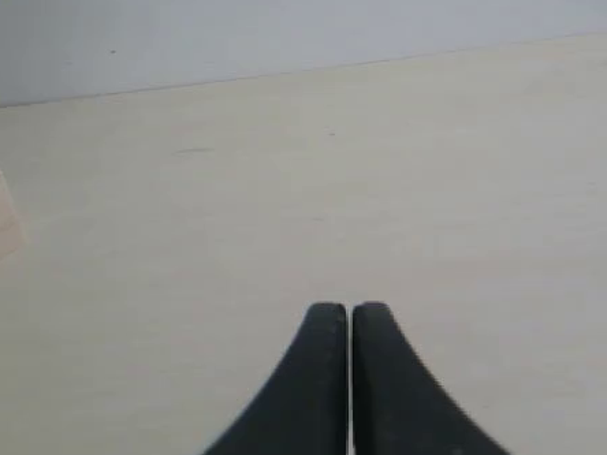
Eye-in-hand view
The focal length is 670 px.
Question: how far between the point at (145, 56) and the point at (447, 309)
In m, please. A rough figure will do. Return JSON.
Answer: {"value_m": 0.43}

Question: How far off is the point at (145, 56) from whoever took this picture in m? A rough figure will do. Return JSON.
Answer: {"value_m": 0.67}

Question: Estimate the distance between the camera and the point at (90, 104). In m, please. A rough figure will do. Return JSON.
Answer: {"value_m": 0.66}

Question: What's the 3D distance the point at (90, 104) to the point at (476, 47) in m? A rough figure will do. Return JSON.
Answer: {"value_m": 0.39}

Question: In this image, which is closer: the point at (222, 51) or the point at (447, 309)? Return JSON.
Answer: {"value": "point at (447, 309)"}

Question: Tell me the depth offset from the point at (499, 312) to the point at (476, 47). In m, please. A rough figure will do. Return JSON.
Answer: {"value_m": 0.30}

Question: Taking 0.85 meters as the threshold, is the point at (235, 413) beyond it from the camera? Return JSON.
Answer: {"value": false}

